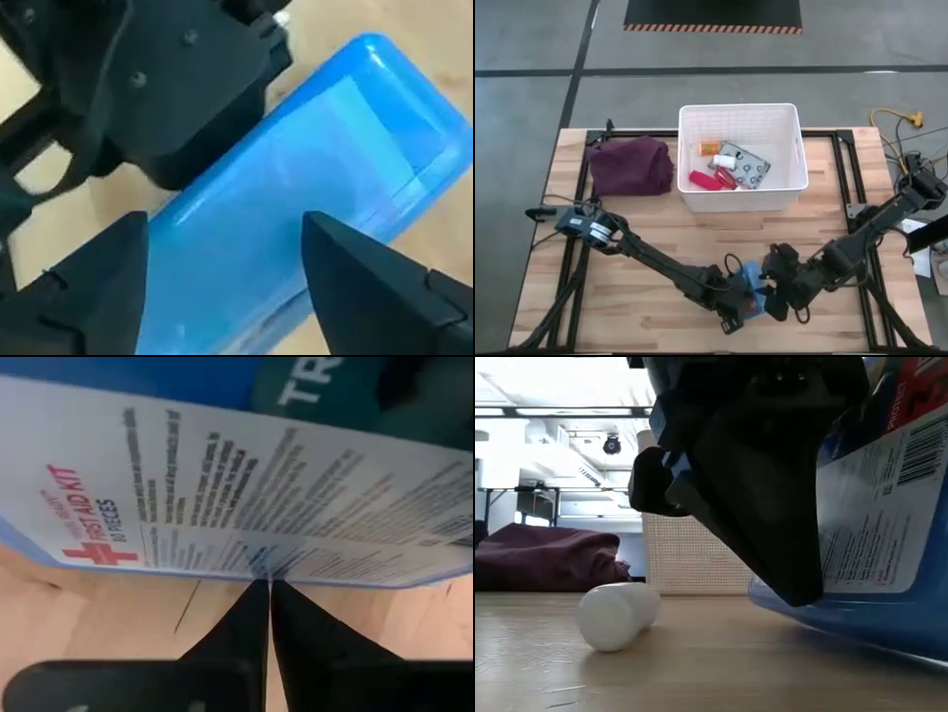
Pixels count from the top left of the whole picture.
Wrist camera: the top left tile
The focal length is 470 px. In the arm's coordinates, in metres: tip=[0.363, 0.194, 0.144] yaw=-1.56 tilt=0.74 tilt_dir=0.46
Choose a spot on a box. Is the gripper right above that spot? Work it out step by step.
Box: at (339, 146)
Where the gripper would land: (249, 244)
Error right in the picture ≈ 0.024 m
Error up in the picture ≈ 0.025 m
Picture right, in the arm's axes = (cos(yaw), sin(yaw)) = (cos(-1.56), sin(-1.56)) = (0.011, -1.000)
Picture up, in the arm's axes = (-sin(yaw), cos(yaw)) = (1.000, 0.011)
Move = error right · picture right + error up · picture up = 0.024 · (0.011, -1.000) + 0.025 · (1.000, 0.011) = (0.025, -0.024) m
New position = tip + move = (0.363, 0.194) + (0.025, -0.024) = (0.388, 0.170) m
Length of the move = √(0.025² + (-0.024)²) = 0.035 m
Lined up (within 0.02 m)? 0.035 ≥ 0.02, so no
